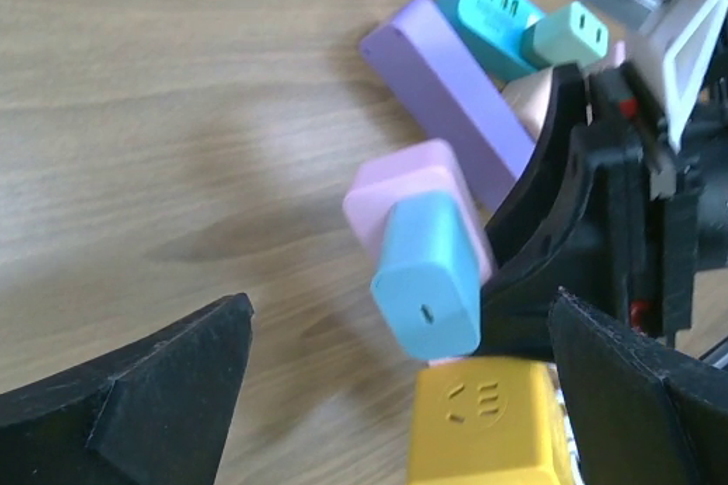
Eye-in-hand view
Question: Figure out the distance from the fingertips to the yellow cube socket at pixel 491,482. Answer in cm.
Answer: It measures 9.6 centimetres.

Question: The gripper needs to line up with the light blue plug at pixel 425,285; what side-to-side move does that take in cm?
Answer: Roughly 0.7 centimetres right.

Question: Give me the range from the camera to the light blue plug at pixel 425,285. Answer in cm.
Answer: Somewhere near 16.7 centimetres.

